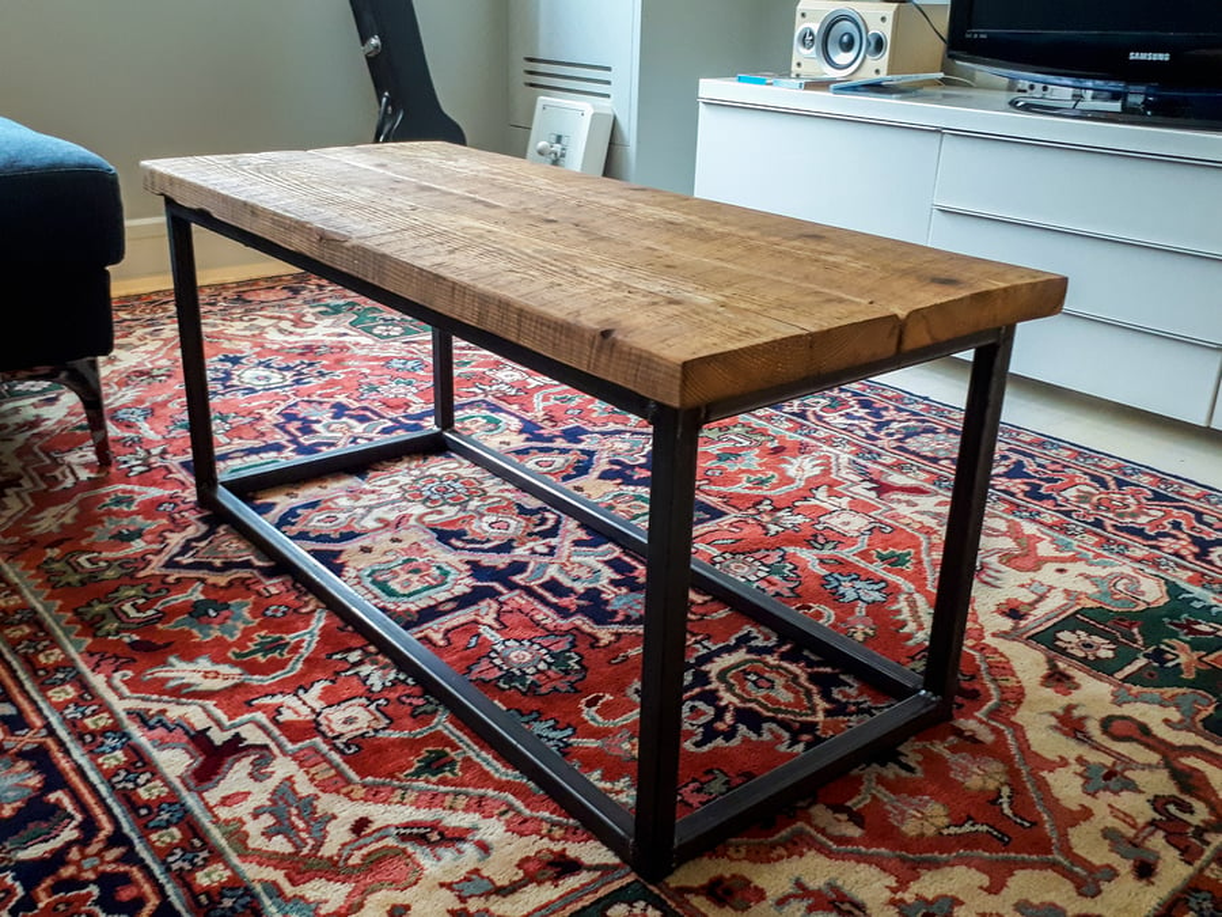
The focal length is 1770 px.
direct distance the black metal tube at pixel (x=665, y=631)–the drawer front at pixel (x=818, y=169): 1.72 m
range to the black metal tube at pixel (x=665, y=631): 1.51 m
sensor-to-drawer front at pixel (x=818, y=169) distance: 3.08 m
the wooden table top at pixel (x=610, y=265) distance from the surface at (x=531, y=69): 2.41 m
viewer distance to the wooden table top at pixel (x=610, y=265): 1.66 m
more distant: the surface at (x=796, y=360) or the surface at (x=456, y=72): the surface at (x=456, y=72)
